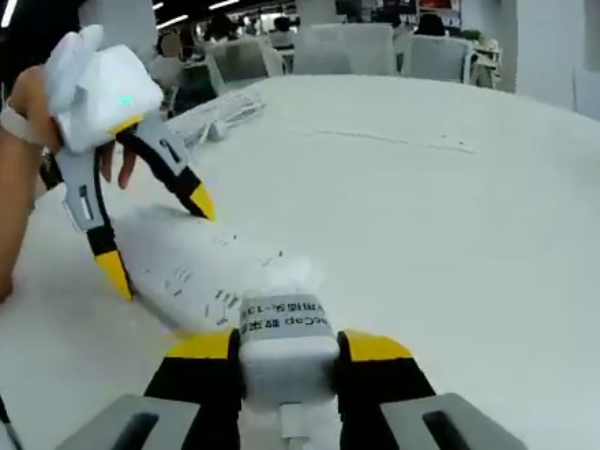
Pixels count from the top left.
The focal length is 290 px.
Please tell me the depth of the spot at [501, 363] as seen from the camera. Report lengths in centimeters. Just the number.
13.8
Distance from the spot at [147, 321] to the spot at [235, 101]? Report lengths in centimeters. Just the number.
49.3
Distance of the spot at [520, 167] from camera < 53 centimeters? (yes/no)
Yes
